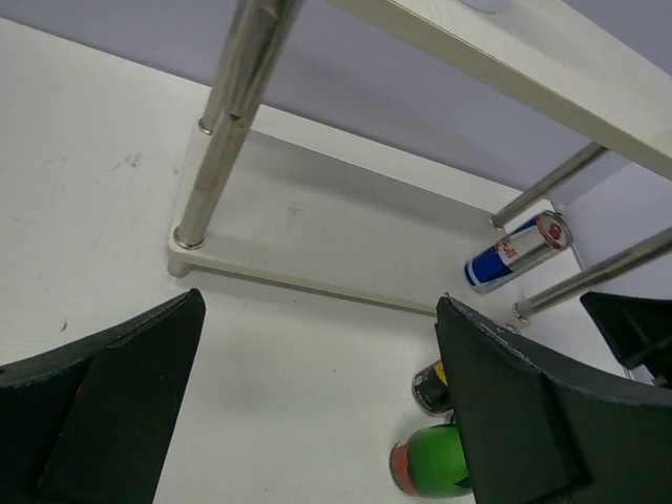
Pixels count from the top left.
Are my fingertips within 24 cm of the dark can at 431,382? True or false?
False
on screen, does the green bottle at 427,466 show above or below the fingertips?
Below
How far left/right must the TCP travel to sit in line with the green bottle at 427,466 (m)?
0.098 m to the right
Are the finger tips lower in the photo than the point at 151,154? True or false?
True
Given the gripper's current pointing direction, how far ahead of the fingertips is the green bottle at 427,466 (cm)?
1.4 cm
